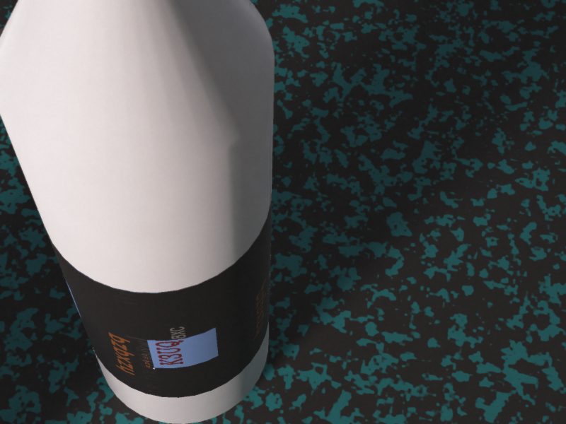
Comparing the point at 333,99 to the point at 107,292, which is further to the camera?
the point at 333,99

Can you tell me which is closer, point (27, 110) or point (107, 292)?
point (27, 110)

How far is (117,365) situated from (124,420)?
0.063 m

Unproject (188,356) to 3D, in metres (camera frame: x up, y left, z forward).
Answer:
(-0.060, 0.039, 0.412)

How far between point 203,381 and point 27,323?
12.2 centimetres

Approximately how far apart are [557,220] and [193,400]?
23.1cm

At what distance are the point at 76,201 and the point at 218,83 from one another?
6.0 centimetres

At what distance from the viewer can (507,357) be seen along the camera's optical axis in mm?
511

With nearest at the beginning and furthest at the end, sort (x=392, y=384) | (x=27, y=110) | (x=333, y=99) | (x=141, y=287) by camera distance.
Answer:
(x=27, y=110) < (x=141, y=287) < (x=392, y=384) < (x=333, y=99)

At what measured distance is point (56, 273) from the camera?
1.735 ft

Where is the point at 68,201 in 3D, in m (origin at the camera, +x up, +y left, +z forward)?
(0.003, 0.067, 0.307)

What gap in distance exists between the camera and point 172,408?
1.538 ft

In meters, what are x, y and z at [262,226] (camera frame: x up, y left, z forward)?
(-0.005, 0.008, 0.369)

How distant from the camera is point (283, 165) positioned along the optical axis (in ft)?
1.855

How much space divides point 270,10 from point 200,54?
0.356 m

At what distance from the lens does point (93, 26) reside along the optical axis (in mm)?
262

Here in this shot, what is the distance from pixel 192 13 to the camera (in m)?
0.271

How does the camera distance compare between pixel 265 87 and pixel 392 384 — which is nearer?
pixel 265 87

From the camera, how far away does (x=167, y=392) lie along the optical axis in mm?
449

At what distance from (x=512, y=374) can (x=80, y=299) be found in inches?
9.21

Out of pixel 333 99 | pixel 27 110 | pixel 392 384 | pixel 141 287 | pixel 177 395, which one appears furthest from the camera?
pixel 333 99

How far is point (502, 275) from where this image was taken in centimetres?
53.4

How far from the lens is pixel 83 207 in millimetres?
306
